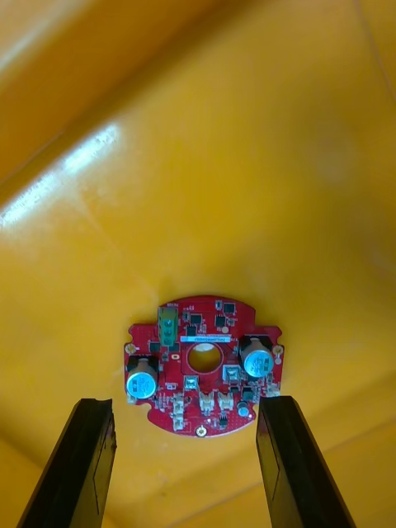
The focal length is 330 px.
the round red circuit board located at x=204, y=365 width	91 mm
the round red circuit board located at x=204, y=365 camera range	189 mm
